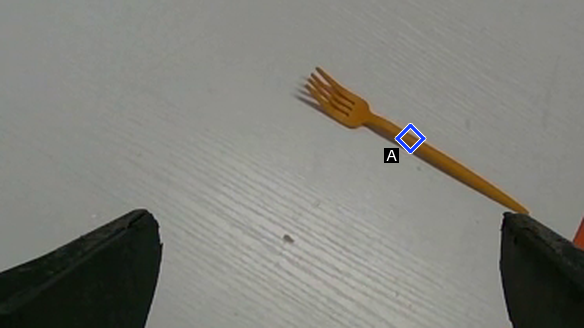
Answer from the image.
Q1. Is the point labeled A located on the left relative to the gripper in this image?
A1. No.

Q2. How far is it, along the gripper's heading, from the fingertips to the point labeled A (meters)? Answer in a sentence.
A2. Counting only the direction the gripper points, the point labeled A is ahead of the jaw tips by 0.193 m.

